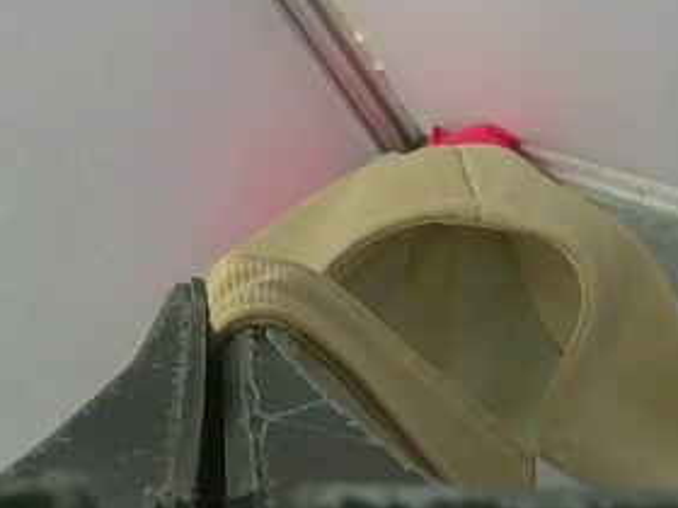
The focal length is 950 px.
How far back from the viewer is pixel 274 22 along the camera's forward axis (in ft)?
2.388

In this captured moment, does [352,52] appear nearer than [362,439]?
No

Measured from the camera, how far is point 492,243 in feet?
0.635

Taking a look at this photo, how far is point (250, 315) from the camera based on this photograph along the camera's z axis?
126 millimetres

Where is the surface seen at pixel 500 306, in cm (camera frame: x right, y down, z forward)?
(3.2, 1.0, 19.5)

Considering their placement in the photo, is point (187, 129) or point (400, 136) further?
point (400, 136)

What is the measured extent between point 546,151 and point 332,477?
64.4 cm

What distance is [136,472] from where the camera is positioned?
78mm

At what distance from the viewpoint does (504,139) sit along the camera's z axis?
705mm

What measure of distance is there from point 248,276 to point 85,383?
596 millimetres

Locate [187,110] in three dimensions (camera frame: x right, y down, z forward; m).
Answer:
(-0.114, -0.108, 0.697)

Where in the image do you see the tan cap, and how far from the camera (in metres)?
(521, 303), 0.195 metres

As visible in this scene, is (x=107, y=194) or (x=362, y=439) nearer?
(x=362, y=439)

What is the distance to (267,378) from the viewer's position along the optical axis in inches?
4.07

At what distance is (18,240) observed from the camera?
0.635 m

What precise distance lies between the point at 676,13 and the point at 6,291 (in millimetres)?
452

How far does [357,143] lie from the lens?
812 mm

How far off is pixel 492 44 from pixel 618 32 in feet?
0.364
